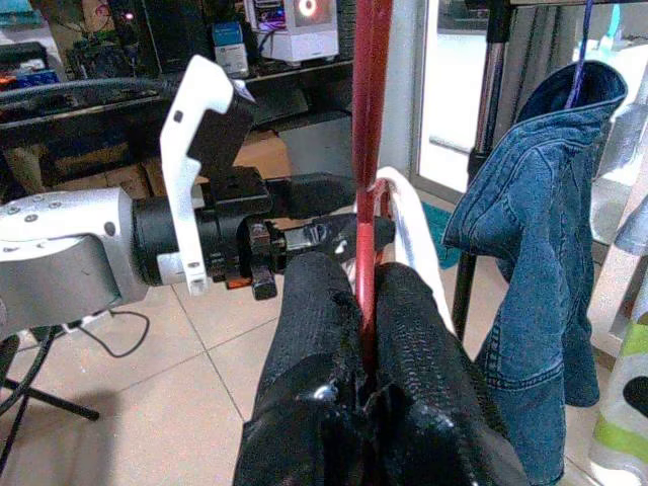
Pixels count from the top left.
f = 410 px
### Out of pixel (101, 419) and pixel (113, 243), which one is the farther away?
Pixel (101, 419).

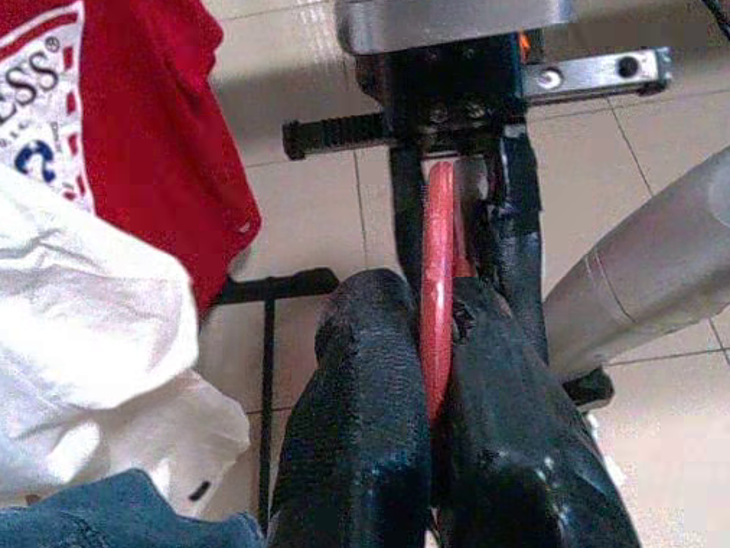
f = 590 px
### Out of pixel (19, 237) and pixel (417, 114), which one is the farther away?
Pixel (19, 237).

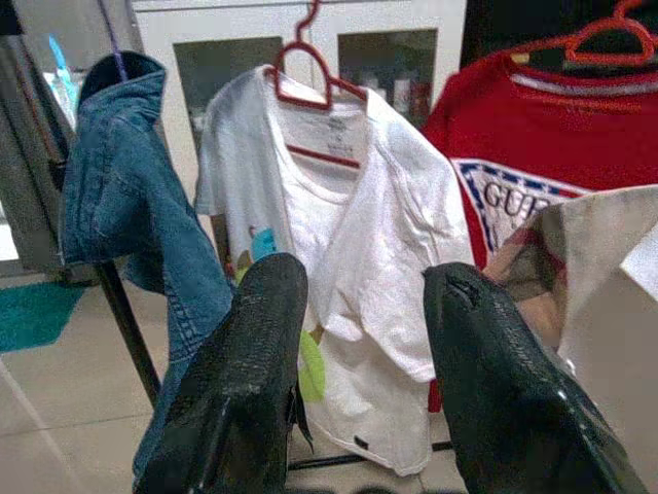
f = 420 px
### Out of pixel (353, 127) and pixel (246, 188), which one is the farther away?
Pixel (246, 188).

